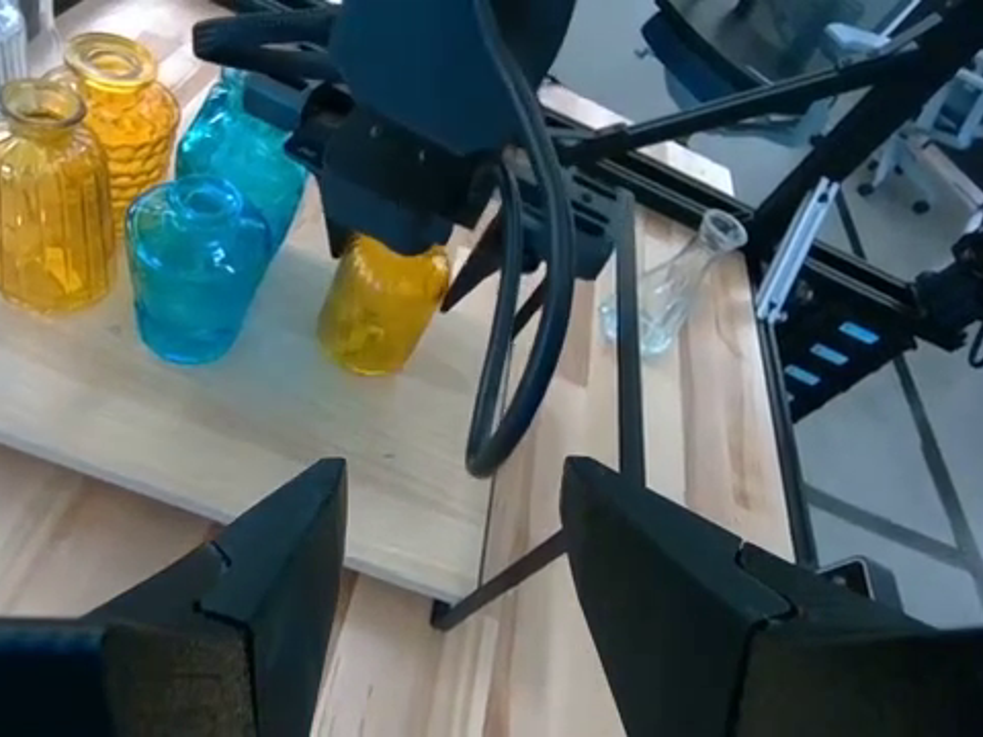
1. Where, right or left, would the amber-yellow vase at (46, 207) be in a left-right mirrored copy of the picture?
right
2. Which side, left or right, should the arm veer to deliberately nudge the amber at (109, 68)?
left
3. If this photo were flipped horizontally, which side would the amber at (109, 68) be on, right or left?
right
